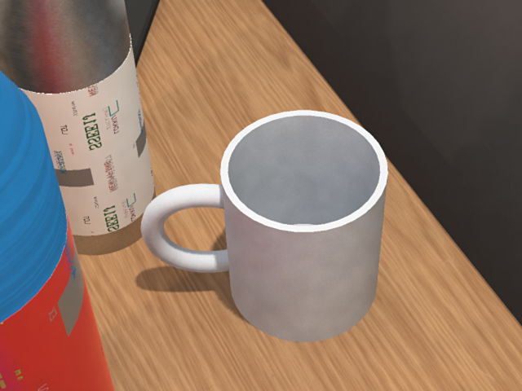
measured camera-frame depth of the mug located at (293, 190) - 465 mm
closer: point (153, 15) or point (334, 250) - point (334, 250)
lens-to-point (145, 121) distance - 541 mm
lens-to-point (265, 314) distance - 435 mm
